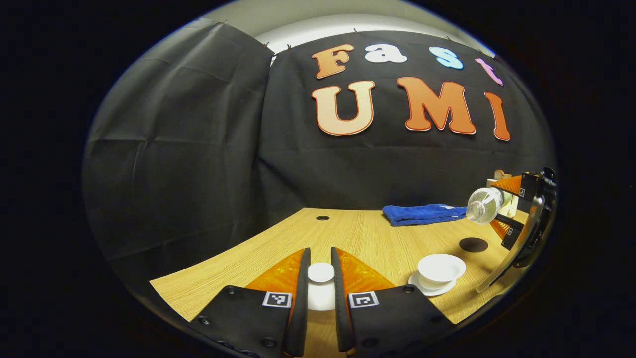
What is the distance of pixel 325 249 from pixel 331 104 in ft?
2.461

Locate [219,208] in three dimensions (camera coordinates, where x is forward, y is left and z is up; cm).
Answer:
(57.7, 42.4, -13.0)

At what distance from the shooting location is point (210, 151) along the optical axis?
0.544 meters

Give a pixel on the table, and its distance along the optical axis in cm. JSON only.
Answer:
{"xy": [367, 238], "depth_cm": 45.0}

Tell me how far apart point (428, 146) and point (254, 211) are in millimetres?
931

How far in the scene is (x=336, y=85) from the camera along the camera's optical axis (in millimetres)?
715

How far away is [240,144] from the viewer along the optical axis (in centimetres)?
70.5

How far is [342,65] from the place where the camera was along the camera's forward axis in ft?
2.237

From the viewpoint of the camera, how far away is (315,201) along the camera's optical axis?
0.834 meters

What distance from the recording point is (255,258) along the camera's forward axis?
32.4cm

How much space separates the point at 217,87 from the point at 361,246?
0.949 meters

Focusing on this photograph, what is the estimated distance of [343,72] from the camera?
68.6cm

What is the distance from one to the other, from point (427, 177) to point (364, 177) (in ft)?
0.986

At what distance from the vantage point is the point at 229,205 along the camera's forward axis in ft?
2.056

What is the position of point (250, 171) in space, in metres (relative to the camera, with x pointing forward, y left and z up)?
(0.772, 0.353, 0.056)

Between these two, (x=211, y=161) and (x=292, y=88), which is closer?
(x=211, y=161)

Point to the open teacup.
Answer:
(441, 268)

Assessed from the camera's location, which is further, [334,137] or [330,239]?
[334,137]

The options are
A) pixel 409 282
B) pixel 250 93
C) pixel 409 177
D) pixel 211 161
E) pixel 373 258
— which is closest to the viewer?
pixel 409 282

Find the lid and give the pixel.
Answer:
[321,272]
